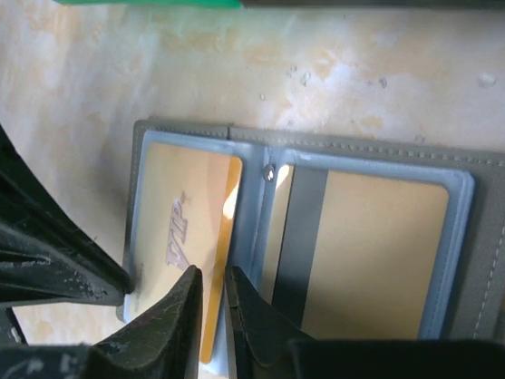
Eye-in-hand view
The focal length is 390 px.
Suppose the gold card seen at (191, 177) and the grey strip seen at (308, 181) swapped positions. From the camera's view, which side of the gold card seen at (191, 177) would the grey strip sit on, right or left?
=> left
Tap the grey strip on its side farthest from the gold card seen at (191, 177). Does it scoot right or left as the camera sees it?
=> left
